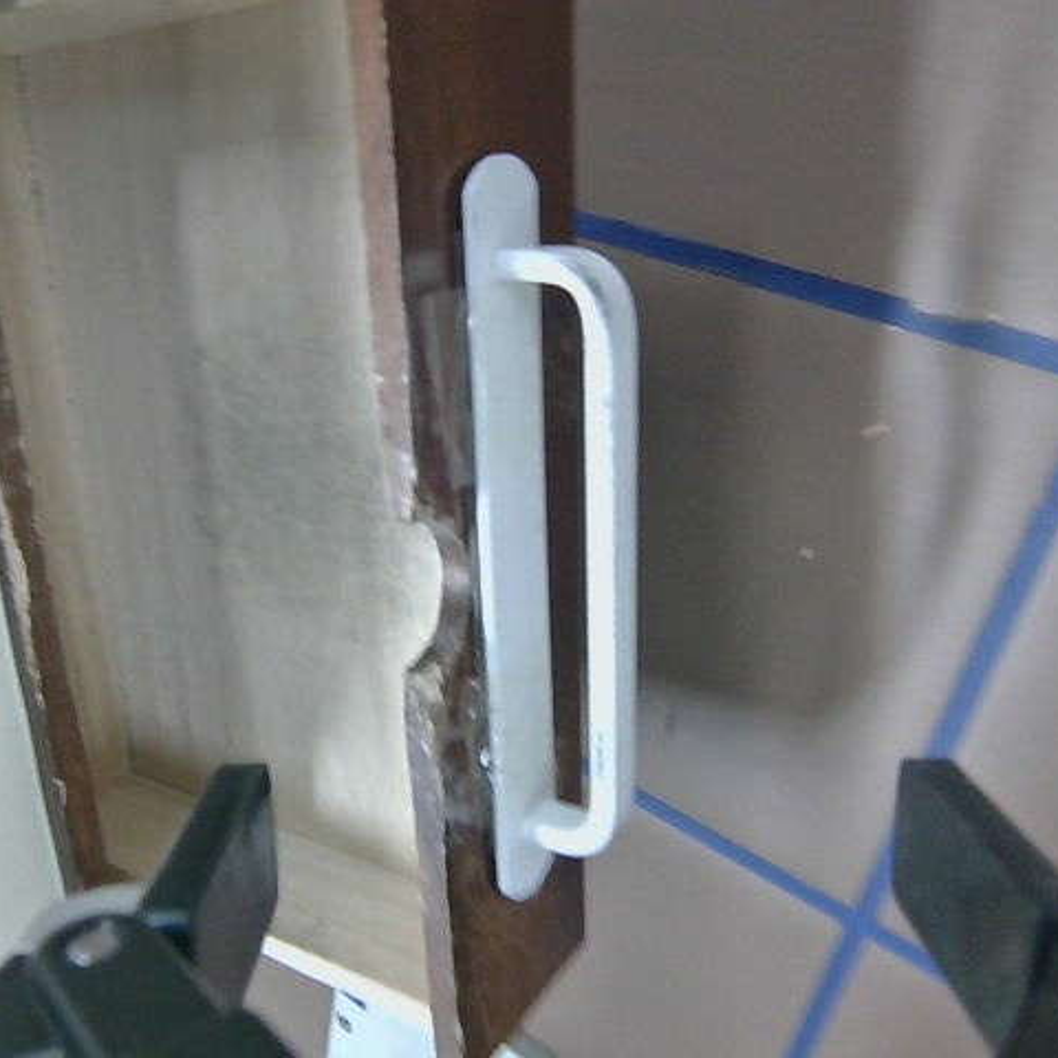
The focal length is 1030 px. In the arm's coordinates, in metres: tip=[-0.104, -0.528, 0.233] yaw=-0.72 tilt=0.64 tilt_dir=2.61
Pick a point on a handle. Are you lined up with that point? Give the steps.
Handle: pixel (609, 532)
Going straight down, the gripper lands at: (973, 458)
Error right in the image ≈ -0.043 m
Error up in the image ≈ 0.010 m (as if seen from straight overhead; perspective puts the point's pixel below the landing spot)
Image right, in the arm's axes = (cos(yaw), sin(yaw)) = (cos(-0.72), sin(-0.72)) = (0.752, -0.659)
Image up, in the arm's axes = (-sin(yaw), cos(yaw)) = (0.659, 0.752)
Move = error right * image right + error up * image up = -0.043 * (0.752, -0.659) + 0.010 * (0.659, 0.752) = (-0.026, 0.036) m
New position = tip + move = (-0.104, -0.528) + (-0.026, 0.036) = (-0.130, -0.492) m
Distance to move = sqrt((-0.026)^2 + 0.036^2) = 0.044 m
Lined up (within 0.02 m)? 0.044 >= 0.02, so no
